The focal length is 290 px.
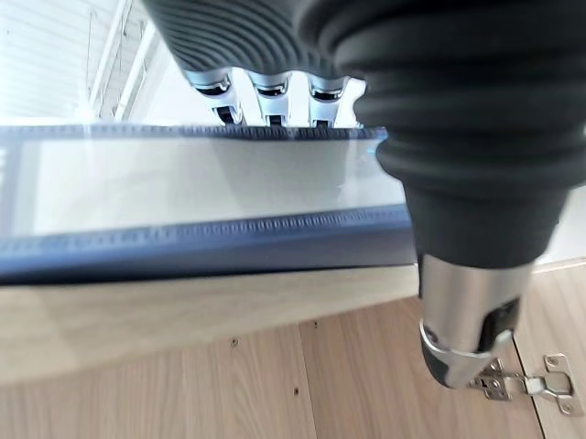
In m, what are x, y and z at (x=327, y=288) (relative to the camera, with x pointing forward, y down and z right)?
(0.112, 0.021, 0.011)

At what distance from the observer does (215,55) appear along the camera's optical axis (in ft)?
0.251

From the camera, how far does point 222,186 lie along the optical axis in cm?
9.3

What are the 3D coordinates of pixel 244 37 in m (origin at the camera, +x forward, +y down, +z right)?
(0.068, -0.047, -0.013)

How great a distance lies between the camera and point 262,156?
4.23 inches

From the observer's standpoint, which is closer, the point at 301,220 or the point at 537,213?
the point at 537,213

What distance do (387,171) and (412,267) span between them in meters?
0.089

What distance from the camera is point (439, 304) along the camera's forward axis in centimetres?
7.0

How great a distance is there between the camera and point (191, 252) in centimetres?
8.0

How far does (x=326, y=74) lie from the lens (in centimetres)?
9.6

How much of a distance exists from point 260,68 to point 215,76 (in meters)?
0.018

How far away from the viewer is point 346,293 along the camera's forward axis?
11.5 cm

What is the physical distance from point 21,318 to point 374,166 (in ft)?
0.389

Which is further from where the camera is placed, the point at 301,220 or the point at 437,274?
the point at 301,220

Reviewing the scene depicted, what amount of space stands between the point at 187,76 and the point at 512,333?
0.118m

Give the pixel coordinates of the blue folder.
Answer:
(183,197)

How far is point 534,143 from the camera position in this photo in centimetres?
4.8
